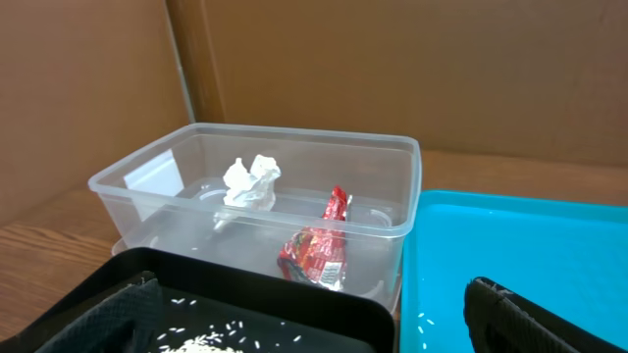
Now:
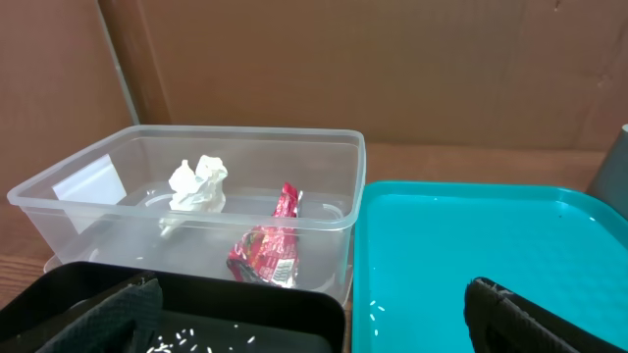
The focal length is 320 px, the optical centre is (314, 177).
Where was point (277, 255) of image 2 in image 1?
[324, 257]
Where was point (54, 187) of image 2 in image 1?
[125, 177]
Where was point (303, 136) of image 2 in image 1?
[356, 140]
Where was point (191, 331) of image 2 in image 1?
[240, 324]
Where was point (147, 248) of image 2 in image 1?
[201, 240]
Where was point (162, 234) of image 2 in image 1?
[215, 228]
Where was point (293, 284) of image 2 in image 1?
[341, 288]
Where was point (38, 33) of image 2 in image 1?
[117, 37]
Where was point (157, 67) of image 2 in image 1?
[215, 68]
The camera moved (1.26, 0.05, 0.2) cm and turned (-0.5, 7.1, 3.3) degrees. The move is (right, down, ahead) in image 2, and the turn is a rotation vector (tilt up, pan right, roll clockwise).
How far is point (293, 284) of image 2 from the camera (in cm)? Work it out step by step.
In image 1: (341, 288)
Lens distortion: small
Corrected for the turn = (341, 288) rotated by (0.5, -7.1, -3.3) degrees = (307, 284)
Shift in x = 307 - 293 = 14 px
Pixels from centre = 307 - 314 = -7 px
Depth = (focal length * move right - pixels from centre * move ahead) / shift = (320 * 1.26 - (-7) * 0.2) / 14 = (403.2 - (-1.4)) / 14 = 404.6 / 14 = 28.9 cm
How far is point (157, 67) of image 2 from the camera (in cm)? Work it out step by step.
In image 1: (215, 68)
Lens distortion: small
Corrected for the turn = (215, 68) rotated by (0.5, -7.1, -3.3) degrees = (163, 67)
Shift in x = 163 - 157 = 6 px, too small to triangulate
Estimated depth: about 67.2 cm
